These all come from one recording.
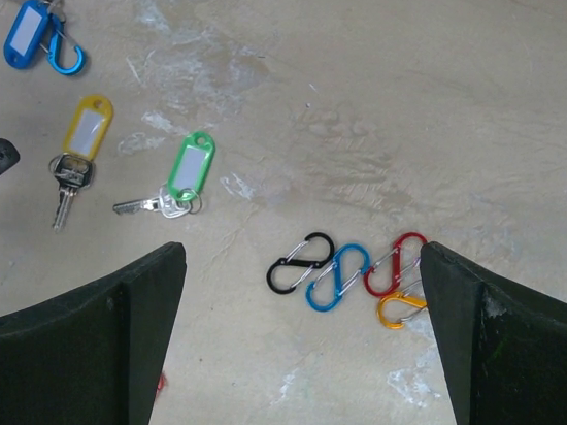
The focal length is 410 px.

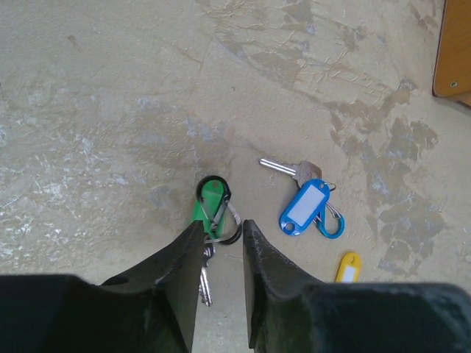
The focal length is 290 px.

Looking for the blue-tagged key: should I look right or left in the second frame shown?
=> Right
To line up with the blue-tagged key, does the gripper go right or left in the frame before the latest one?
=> Left
